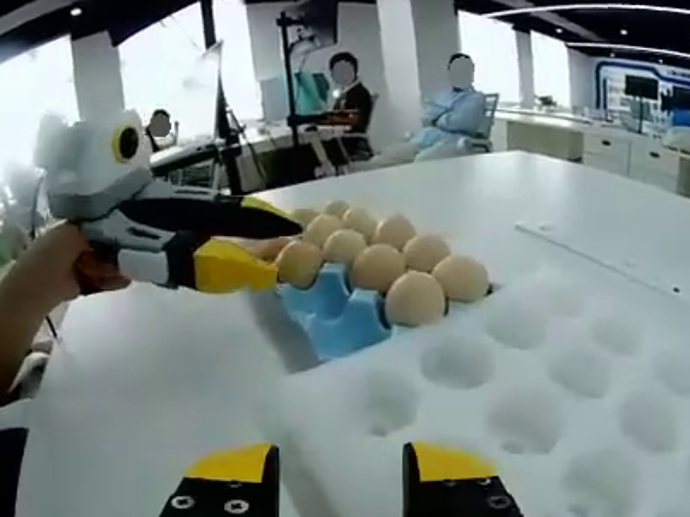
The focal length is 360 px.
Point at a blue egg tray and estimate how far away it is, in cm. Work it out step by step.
Pixel: (331, 312)
Opposite edges: (302, 327), (375, 292)
Size in the image = √((375 - 302)² + (327 - 292)²) = 81 px
Physical size ≈ 5.7 cm
Depth = focal length · physical size / size in the image = 360 · 5.7 / 81 = 25.3 cm
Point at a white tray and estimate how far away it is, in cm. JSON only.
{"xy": [591, 384], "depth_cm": 15.6}
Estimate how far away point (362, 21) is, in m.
4.232
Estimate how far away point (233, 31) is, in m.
3.749
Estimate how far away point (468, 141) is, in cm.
195.2
